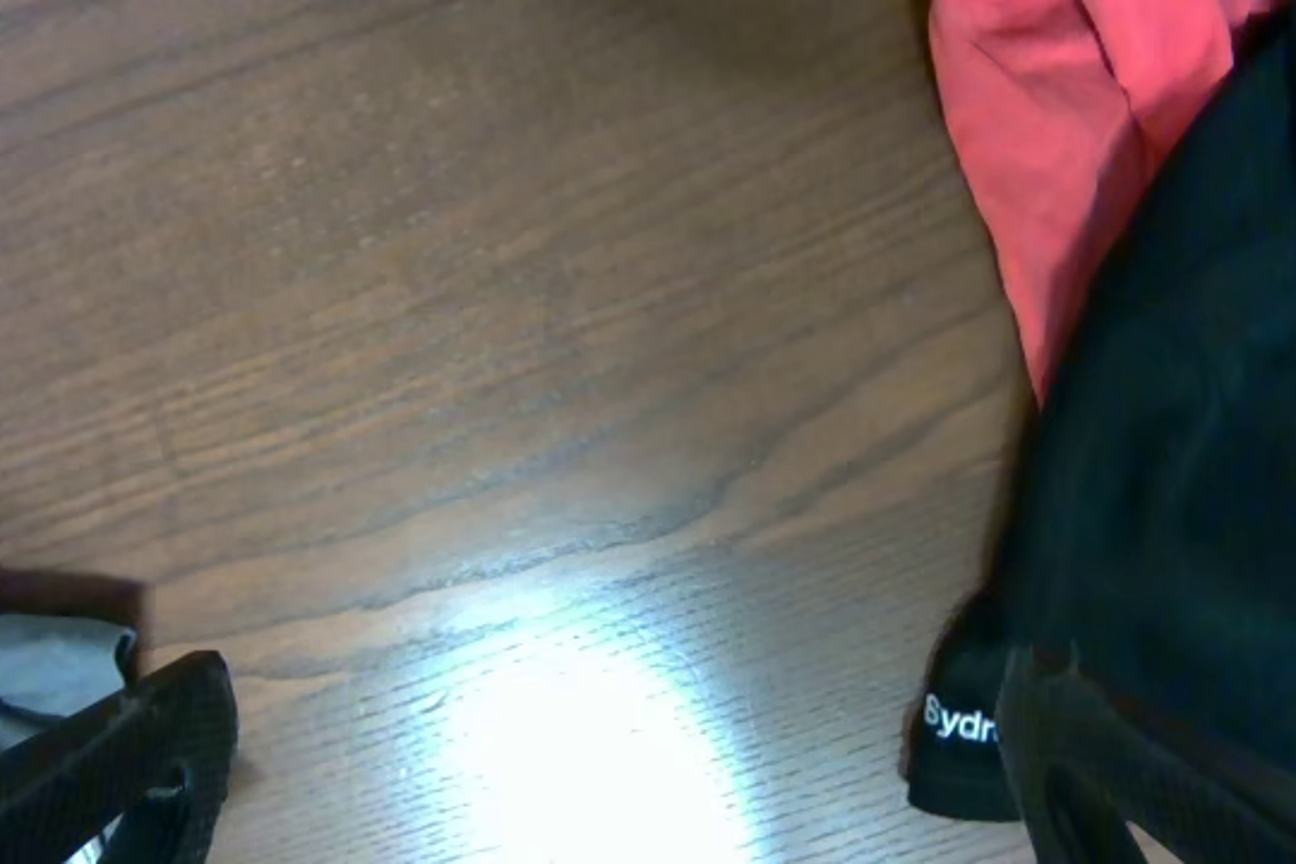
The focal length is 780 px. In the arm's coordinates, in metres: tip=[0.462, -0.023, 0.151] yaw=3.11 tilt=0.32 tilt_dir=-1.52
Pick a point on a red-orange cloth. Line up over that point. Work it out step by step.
Red-orange cloth: at (1078, 80)
Spot straight below the gripper: (624, 484)
Offset right in the picture ≈ 0.129 m
Offset up in the picture ≈ 0.122 m
Picture right, in the arm's axes = (cos(yaw), sin(yaw)) = (cos(3.11), sin(3.11)) = (-1.000, 0.032)
Picture up, in the arm's axes = (-sin(yaw), cos(yaw)) = (-0.032, -1.000)
Move = offset right × picture right + offset up × picture up = 0.129 × (-1.000, 0.032) + 0.122 × (-0.032, -1.000) = (-0.133, -0.118) m
Target = tip + move = (0.462, -0.023) + (-0.133, -0.118) = (0.329, -0.141) m
Length of the move = √((-0.133)² + (-0.118)²) = 0.178 m
Lined up to begin with (within 0.02 m)? 0.178 ≥ 0.02, so no
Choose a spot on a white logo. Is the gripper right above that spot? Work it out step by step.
White logo: at (970, 723)
Spot straight below the gripper: (624, 484)
Offset right in the picture ≈ 0.112 m
Offset up in the picture ≈ -0.075 m
Picture right, in the arm's axes = (cos(yaw), sin(yaw)) = (cos(3.11), sin(3.11)) = (-1.000, 0.032)
Picture up, in the arm's axes = (-sin(yaw), cos(yaw)) = (-0.032, -1.000)
Move = offset right × picture right + offset up × picture up = 0.112 × (-1.000, 0.032) + (-0.075) × (-0.032, -1.000) = (-0.110, 0.079) m
Target = tip + move = (0.462, -0.023) + (-0.110, 0.079) = (0.352, 0.056) m
Length of the move = √((-0.110)² + 0.079²) = 0.135 m
Lined up (within 0.02 m)? 0.135 ≥ 0.02, so no
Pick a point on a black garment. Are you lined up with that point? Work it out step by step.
Black garment: at (1174, 579)
Spot straight below the gripper: (624, 484)
Offset right in the picture ≈ 0.167 m
Offset up in the picture ≈ -0.024 m
Picture right, in the arm's axes = (cos(yaw), sin(yaw)) = (cos(3.11), sin(3.11)) = (-1.000, 0.032)
Picture up, in the arm's axes = (-sin(yaw), cos(yaw)) = (-0.032, -1.000)
Move = offset right × picture right + offset up × picture up = 0.167 × (-1.000, 0.032) + (-0.024) × (-0.032, -1.000) = (-0.166, 0.029) m
Target = tip + move = (0.462, -0.023) + (-0.166, 0.029) = (0.296, 0.006) m
Length of the move = √((-0.166)² + 0.029²) = 0.169 m
Lined up (within 0.02 m)? 0.169 ≥ 0.02, so no
